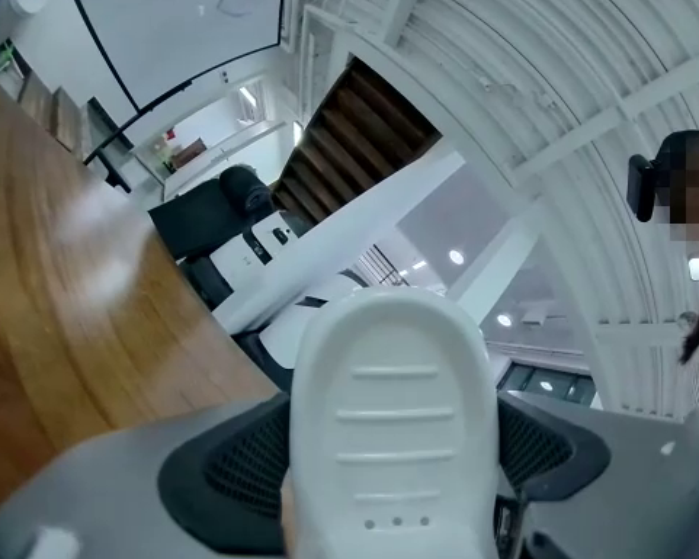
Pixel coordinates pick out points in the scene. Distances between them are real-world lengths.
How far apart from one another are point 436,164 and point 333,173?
1461 mm

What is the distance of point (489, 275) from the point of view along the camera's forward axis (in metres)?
1.19

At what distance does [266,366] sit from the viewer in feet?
4.32

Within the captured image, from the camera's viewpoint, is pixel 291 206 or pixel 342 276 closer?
pixel 342 276

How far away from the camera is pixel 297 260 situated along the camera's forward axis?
127.9 cm

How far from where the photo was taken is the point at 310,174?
2856mm

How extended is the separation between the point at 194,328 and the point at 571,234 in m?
2.48

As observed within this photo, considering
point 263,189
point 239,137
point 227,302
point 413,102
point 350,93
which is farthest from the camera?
point 239,137

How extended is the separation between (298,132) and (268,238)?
8.413 ft

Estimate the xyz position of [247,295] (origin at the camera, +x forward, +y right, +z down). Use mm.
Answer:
(1190, -561, 83)

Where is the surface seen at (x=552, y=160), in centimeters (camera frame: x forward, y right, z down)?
(102.9, 137.0, -88.1)

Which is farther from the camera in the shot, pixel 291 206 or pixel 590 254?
pixel 291 206

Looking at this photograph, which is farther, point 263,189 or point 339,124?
point 339,124

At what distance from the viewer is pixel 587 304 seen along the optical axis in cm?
135.6

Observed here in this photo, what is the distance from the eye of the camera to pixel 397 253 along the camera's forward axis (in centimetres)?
676.3

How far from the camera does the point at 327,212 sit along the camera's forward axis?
119.49 inches

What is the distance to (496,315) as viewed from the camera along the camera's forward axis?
6412 mm

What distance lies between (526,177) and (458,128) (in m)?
0.68

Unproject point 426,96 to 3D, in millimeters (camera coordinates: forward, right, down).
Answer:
(1459, 567, -1545)

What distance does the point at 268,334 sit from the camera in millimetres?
1444

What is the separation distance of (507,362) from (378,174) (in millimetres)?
8271

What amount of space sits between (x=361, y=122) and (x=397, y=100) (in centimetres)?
49.1

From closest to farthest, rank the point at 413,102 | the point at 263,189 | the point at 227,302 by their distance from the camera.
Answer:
the point at 263,189 → the point at 227,302 → the point at 413,102
